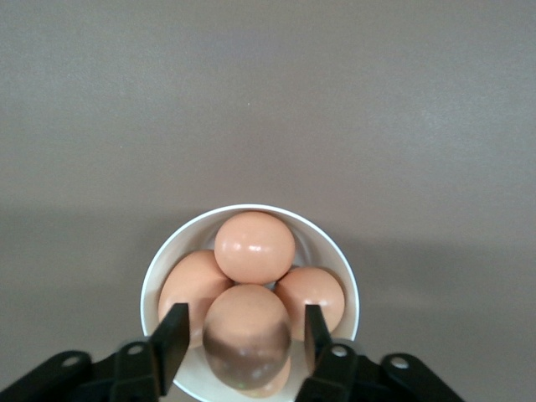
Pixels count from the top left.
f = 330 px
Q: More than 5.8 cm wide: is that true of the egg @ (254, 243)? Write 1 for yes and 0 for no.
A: 0
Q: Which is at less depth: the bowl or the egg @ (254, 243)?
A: the egg
